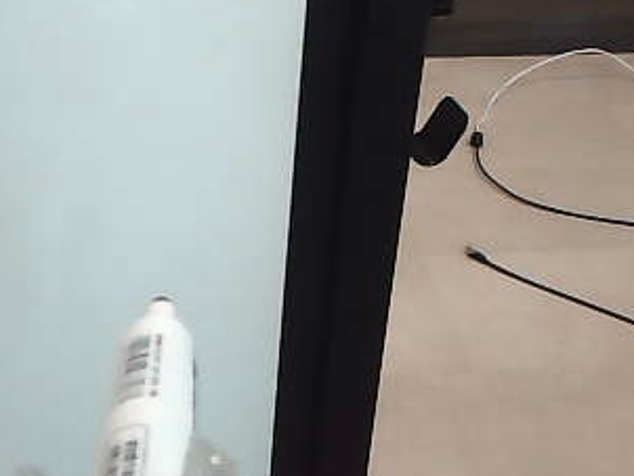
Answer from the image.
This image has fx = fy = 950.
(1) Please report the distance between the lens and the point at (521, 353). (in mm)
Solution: 1558 mm
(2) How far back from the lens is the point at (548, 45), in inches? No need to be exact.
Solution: 101 in
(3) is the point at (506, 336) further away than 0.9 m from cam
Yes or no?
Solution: Yes
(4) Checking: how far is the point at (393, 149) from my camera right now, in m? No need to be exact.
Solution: 0.32 m
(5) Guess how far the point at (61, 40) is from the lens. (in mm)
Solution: 287 mm
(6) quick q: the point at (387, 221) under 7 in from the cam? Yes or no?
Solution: No
